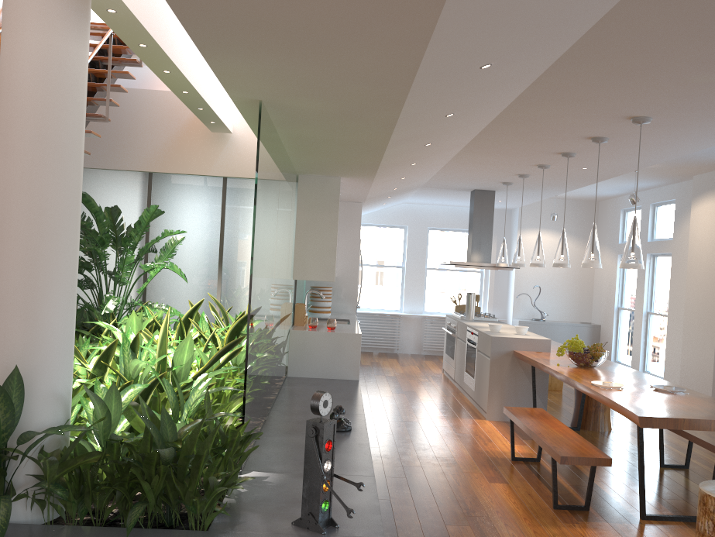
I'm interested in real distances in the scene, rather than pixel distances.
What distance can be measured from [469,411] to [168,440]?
475 centimetres

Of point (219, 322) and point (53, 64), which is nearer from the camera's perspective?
point (53, 64)

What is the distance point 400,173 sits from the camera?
657 centimetres

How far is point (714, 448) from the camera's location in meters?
4.54

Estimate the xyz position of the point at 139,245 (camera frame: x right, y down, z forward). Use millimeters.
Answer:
(-2228, -236, 7063)

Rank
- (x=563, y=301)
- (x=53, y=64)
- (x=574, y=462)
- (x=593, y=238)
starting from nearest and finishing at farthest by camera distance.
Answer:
(x=53, y=64)
(x=574, y=462)
(x=593, y=238)
(x=563, y=301)

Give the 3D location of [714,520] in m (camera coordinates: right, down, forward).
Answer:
(1.79, 1.26, 3.38)

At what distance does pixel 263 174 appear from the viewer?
377cm

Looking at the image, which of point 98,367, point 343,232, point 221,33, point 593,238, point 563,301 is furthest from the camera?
point 563,301

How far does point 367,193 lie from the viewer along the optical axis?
25.5 ft

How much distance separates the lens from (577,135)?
17.0ft

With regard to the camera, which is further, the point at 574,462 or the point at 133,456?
the point at 574,462

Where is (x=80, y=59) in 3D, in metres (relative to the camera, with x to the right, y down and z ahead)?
(-1.13, -0.85, 2.85)

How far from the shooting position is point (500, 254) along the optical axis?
807cm

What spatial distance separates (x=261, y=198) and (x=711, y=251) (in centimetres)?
570

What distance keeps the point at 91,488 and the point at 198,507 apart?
0.43m

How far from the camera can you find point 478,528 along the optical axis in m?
3.88

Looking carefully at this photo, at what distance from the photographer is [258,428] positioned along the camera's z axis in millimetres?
4223

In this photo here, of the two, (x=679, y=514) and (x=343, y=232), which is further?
(x=343, y=232)

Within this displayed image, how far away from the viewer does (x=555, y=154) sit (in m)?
6.02

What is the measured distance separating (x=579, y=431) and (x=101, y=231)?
4.70 meters

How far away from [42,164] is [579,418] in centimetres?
535

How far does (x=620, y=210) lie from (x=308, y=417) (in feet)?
23.5
